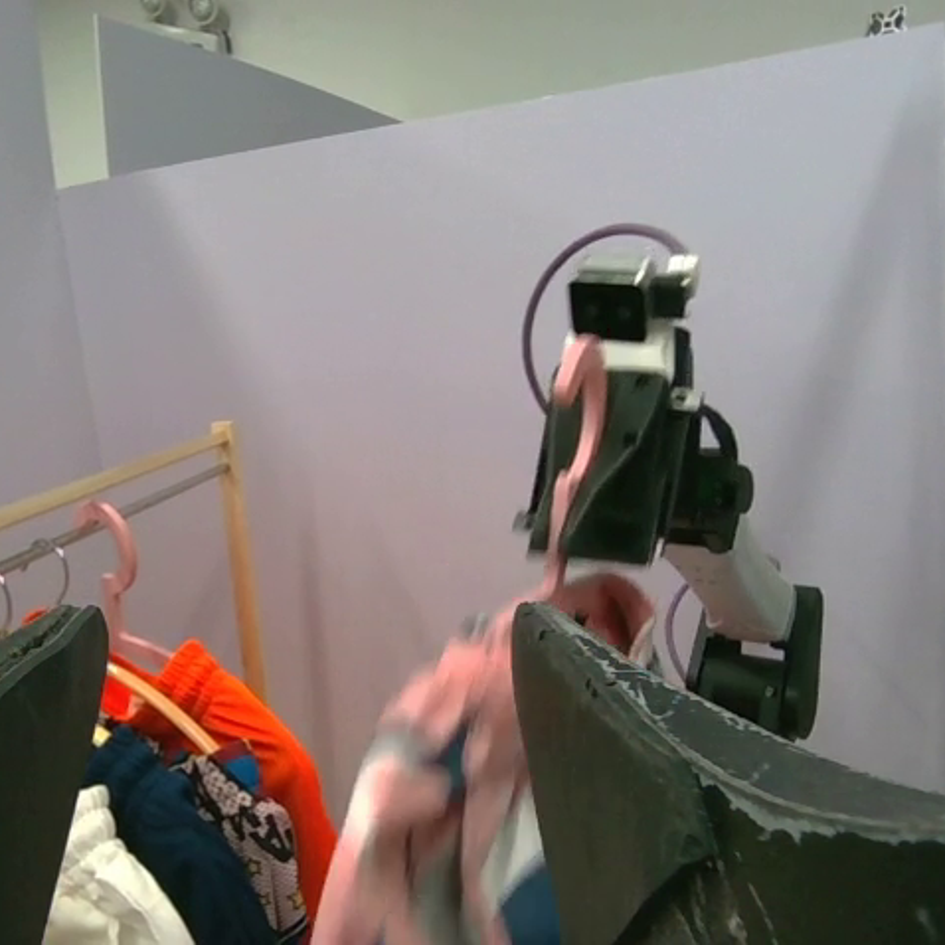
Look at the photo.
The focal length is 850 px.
If only the left half of the picture were blacked out, would the white garment at pixel (x=101, y=906) be mostly blacked out too?
Answer: yes
After spinning the image half a turn, is the white garment at pixel (x=101, y=906) on the right-hand side?
Answer: yes
